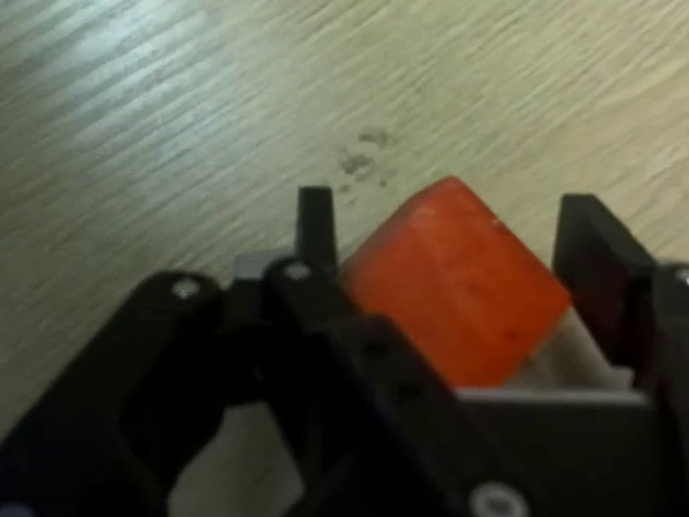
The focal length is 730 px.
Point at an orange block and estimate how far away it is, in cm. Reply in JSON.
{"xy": [447, 275], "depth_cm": 15.7}
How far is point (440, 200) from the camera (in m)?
0.167
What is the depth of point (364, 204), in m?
0.218
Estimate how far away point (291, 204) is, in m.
0.216
